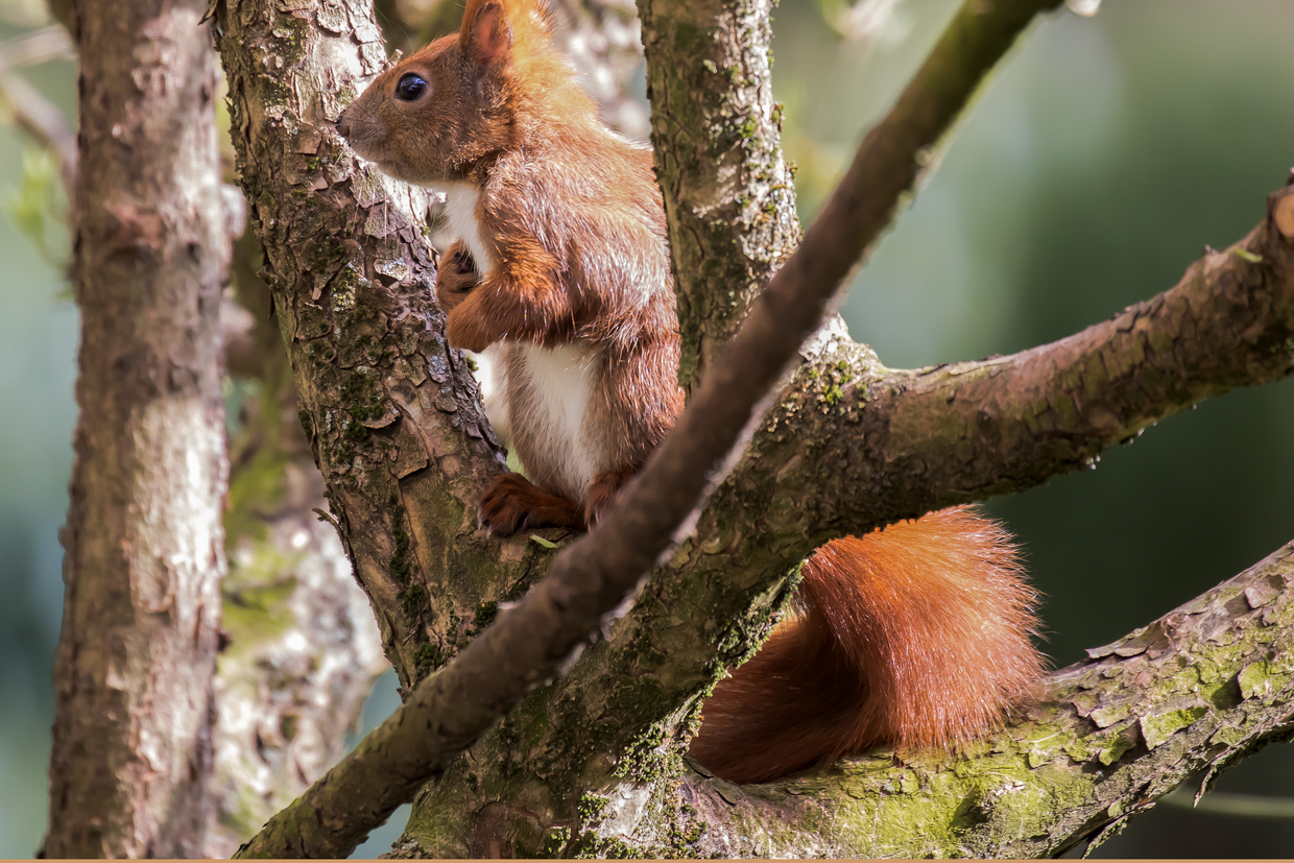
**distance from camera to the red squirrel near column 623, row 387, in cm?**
Estimated at 45.0 cm.

